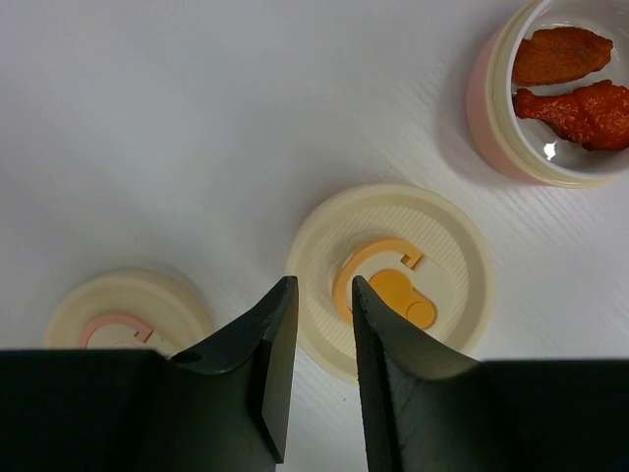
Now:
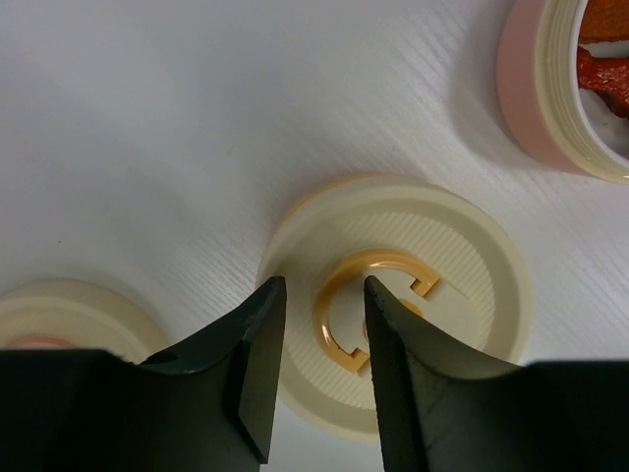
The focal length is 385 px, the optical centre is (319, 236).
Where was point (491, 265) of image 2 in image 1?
[462, 245]
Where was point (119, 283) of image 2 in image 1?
[178, 273]
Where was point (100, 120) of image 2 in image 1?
[173, 148]
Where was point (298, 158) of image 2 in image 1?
[318, 175]
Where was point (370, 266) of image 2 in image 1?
[370, 247]
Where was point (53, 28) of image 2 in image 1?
[145, 85]
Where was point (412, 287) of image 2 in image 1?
[402, 261]
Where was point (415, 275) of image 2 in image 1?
[404, 252]
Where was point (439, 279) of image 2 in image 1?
[423, 255]
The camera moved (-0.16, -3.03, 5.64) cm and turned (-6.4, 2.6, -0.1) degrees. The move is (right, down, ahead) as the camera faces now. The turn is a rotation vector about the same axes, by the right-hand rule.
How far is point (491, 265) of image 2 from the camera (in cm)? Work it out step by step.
In image 1: (462, 245)
Lens distortion: small
Corrected for the turn = (462, 245) rotated by (6.4, -2.6, 0.1) degrees = (443, 202)
Disparity in y = 202 − 265 = -63 px
Pixels from centre = 202 − 236 = -34 px
Depth = (focal length × move down − pixels from centre × move ahead) / disparity = (385 × (-3.03) − (-34) × 5.64) / (-63) = (-1166.55 − (-191.76)) / (-63) = -974.79 / (-63) = 15.5 cm
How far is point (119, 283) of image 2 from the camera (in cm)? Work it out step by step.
In image 1: (178, 273)
Lens distortion: small
Corrected for the turn = (178, 273) rotated by (6.4, -2.6, 0.1) degrees = (158, 230)
Disparity in y = 230 − 283 = -53 px
Pixels from centre = 230 − 236 = -6 px
Depth = (focal length × move down − pixels from centre × move ahead) / disparity = (385 × (-3.03) − (-6) × 5.64) / (-53) = (-1166.55 − (-33.84)) / (-53) = -1132.71 / (-53) = 21.4 cm
